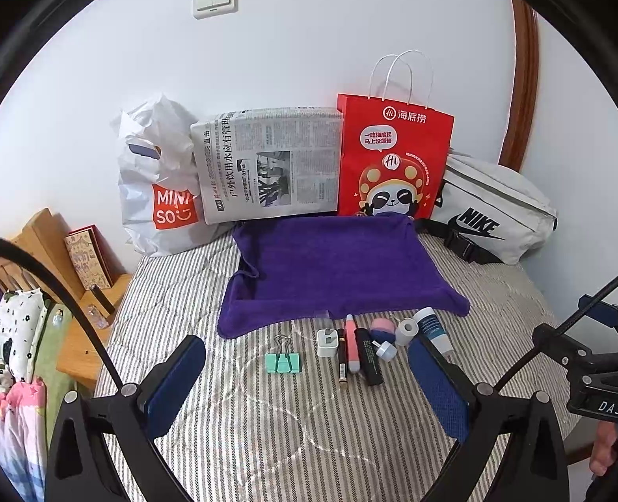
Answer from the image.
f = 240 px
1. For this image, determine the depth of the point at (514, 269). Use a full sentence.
The depth at the point at (514, 269) is 0.426 m.
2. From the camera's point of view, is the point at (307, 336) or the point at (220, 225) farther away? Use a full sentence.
Looking at the point at (220, 225) and the point at (307, 336), the one further back is the point at (220, 225).
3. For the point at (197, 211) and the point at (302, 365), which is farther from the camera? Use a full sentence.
As for the point at (197, 211) and the point at (302, 365), the farther away is the point at (197, 211).
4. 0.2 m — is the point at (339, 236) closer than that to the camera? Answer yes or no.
no
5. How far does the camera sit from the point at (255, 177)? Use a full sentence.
The camera's distance to the point at (255, 177) comes out to 0.420 m.
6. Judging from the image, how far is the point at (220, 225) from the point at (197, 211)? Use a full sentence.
A straight line from the point at (220, 225) to the point at (197, 211) would be 0.092 m long.
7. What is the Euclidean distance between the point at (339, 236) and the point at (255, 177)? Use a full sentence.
distance from the point at (339, 236) to the point at (255, 177) is roughly 0.198 m
